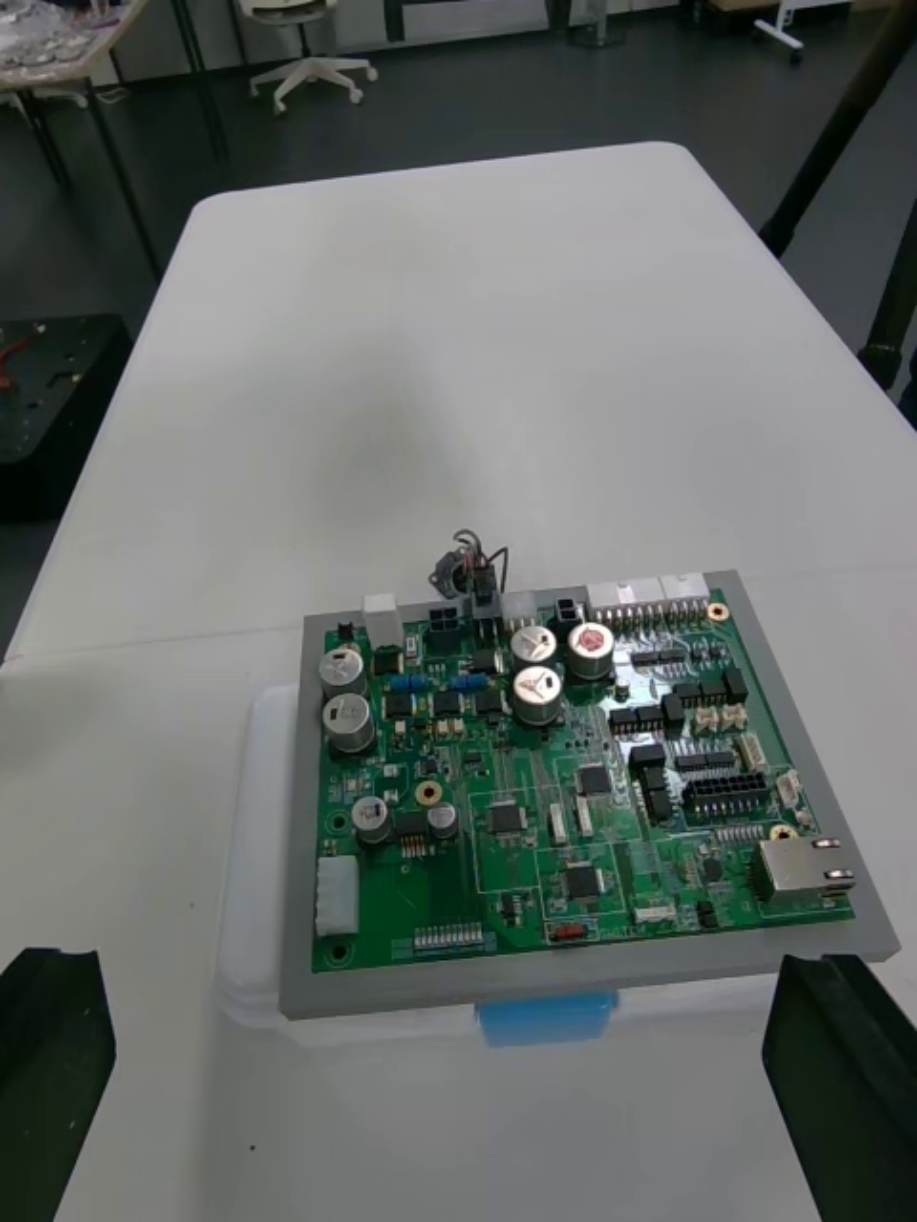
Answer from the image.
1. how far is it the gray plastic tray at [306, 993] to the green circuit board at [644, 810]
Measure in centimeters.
Approximately 12.6 cm.
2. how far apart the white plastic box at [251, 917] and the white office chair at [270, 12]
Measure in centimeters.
Approximately 468.6 cm.
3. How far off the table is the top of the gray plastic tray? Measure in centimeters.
Approximately 14.3 cm.
